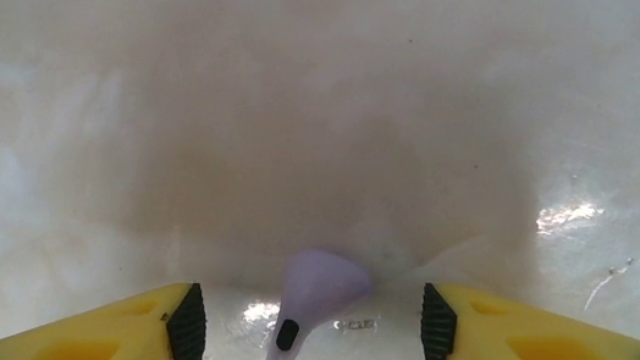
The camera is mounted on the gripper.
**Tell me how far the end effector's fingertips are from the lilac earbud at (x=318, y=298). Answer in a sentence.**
The distance separating the lilac earbud at (x=318, y=298) from the fingertips is 0.2 centimeters.

